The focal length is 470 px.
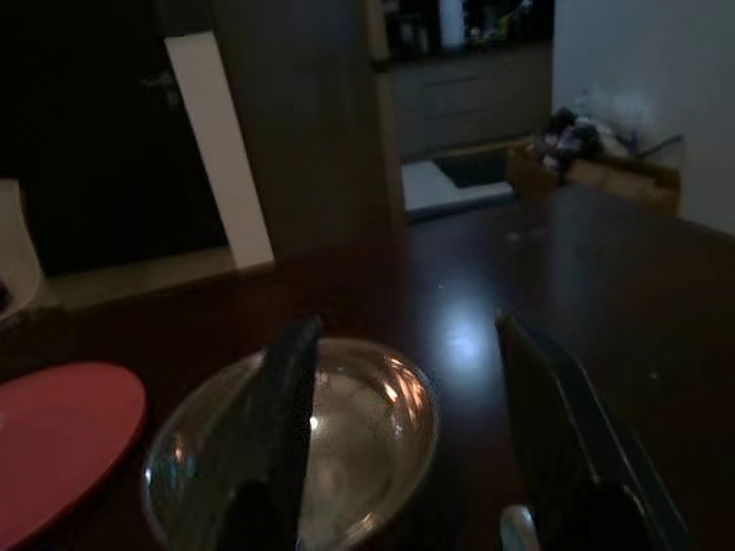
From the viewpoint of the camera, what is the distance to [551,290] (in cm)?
49.0

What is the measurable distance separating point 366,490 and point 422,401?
0.065 meters

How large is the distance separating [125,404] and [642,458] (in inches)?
17.11

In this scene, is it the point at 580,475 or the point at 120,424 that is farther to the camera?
the point at 120,424

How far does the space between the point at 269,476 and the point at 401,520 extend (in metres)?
0.220

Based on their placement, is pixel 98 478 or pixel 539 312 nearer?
pixel 98 478

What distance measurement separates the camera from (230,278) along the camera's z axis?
63.7 centimetres

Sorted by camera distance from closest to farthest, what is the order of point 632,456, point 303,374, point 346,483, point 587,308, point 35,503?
point 632,456 → point 303,374 → point 346,483 → point 35,503 → point 587,308

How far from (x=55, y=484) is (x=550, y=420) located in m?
0.394

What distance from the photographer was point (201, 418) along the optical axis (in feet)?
1.150

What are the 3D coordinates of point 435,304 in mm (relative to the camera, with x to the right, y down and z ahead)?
(68, 30, 504)

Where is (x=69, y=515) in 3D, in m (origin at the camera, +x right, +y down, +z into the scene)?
(-0.207, 0.163, 0.324)

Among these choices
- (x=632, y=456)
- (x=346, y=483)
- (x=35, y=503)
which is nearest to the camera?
(x=632, y=456)

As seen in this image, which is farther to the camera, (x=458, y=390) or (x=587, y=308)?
(x=587, y=308)

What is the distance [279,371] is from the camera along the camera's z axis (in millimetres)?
83

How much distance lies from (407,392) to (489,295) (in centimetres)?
22.5

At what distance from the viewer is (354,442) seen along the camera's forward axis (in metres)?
0.297

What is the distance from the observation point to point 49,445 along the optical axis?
0.387 metres

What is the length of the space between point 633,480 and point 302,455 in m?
0.054

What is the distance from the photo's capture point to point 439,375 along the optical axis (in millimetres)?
394

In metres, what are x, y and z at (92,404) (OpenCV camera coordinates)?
(-0.250, 0.114, 0.422)

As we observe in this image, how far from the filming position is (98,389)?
1.446ft

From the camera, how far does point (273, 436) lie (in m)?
0.071
